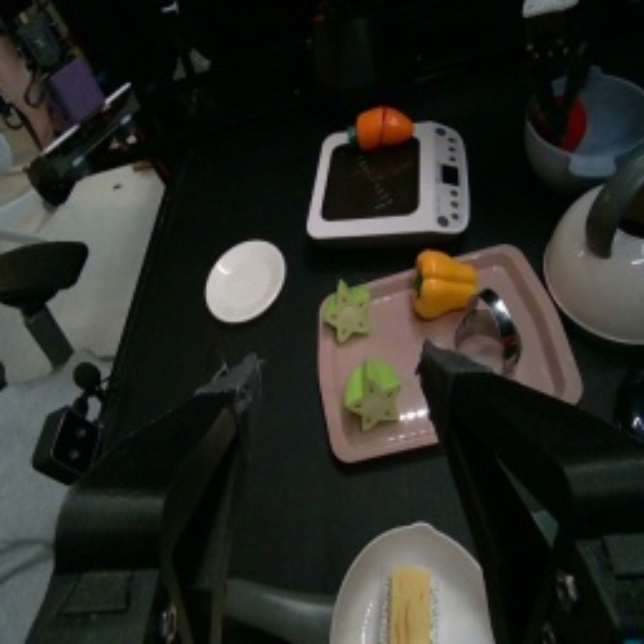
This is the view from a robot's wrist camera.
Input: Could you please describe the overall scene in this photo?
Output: A dark tabletop holds kitchen items and what look like toy foods, including yellow and green pieces on a pink tray. A pale kettle and a bluish-grey bowl sit to the right, and a white appliance is near the back. Two dark gripper fingers reach in from the bottom of the view.
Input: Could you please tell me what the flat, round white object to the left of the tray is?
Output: A small plate
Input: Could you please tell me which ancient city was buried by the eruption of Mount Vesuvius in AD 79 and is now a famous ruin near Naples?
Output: Pompeii
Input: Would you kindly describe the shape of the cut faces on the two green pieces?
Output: Their cut faces are shaped like five-pointed stars.
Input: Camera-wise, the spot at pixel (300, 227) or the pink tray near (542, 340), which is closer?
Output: The pink tray near (542, 340) is closest.
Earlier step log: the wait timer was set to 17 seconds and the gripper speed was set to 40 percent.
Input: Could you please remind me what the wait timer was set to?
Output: 17 seconds
